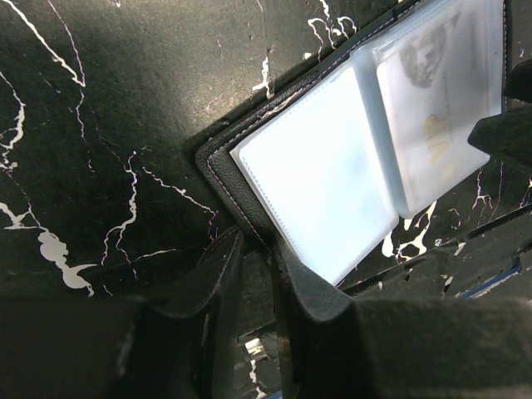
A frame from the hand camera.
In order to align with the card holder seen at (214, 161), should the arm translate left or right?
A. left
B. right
A.
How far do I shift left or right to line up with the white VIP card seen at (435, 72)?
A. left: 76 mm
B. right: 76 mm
B.
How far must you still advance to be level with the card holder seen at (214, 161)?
10 mm
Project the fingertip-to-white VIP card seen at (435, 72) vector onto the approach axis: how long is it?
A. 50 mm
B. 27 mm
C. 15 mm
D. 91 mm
A.
